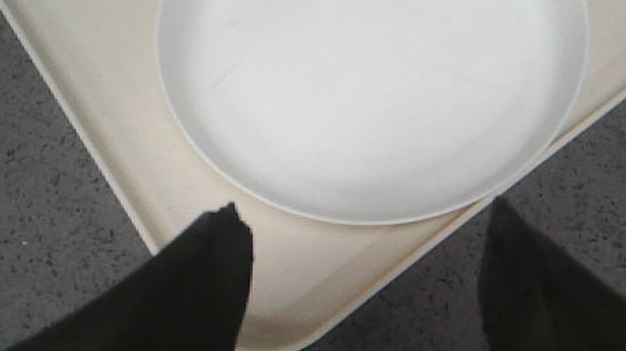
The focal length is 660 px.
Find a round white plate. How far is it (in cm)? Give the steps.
Position in the image: (374, 15)
Edges: (158, 39), (587, 39)
Apparent span = 587 - 158 = 429 px
True span ~ 18.2 cm
Depth = focal length * true span / apparent span = 660 * 18.2 / 429 = 28.0 cm
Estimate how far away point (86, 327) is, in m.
0.078
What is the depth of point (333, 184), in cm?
27.1
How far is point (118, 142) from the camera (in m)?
0.284
